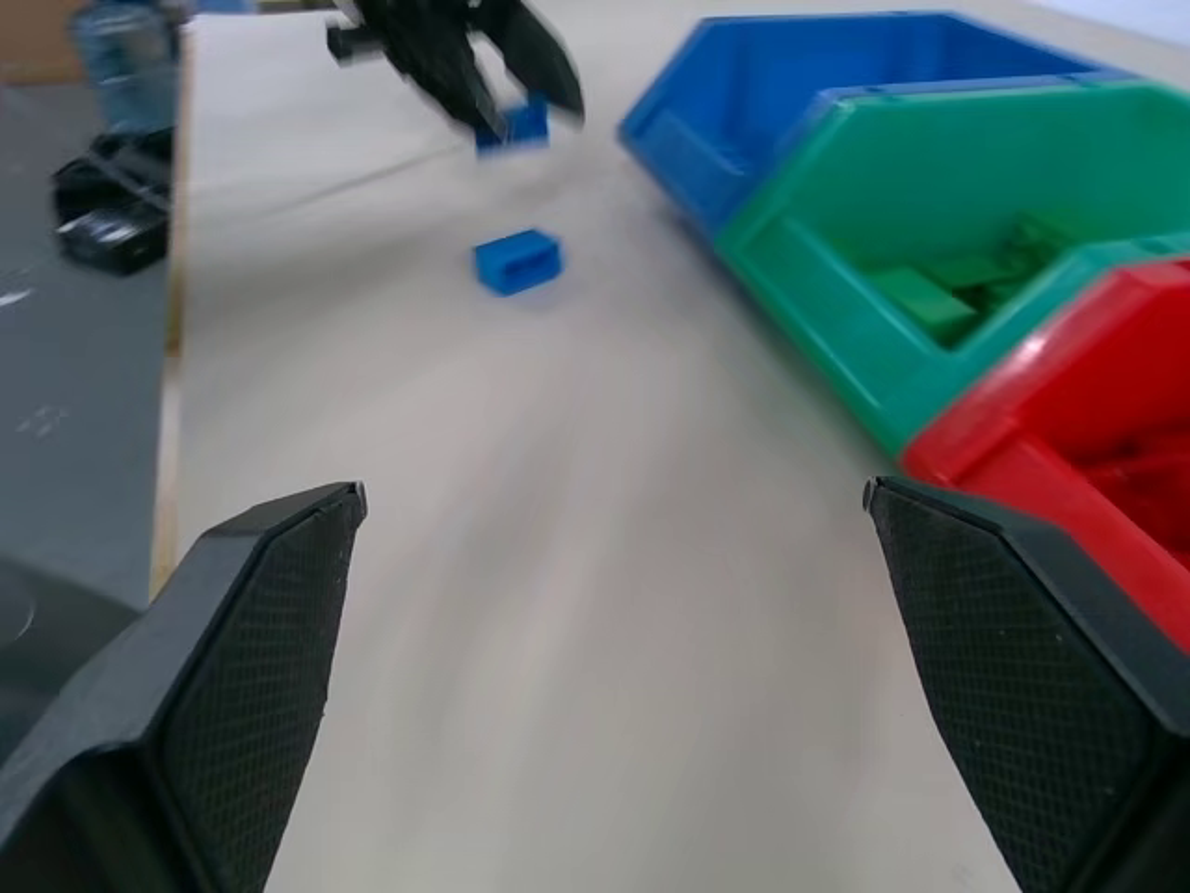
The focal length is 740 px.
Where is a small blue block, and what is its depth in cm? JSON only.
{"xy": [517, 261], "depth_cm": 29.5}
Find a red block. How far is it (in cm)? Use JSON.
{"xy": [1071, 436], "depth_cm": 19.1}
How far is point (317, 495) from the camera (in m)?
0.09
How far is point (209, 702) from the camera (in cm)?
6.0
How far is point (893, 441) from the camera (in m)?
0.21
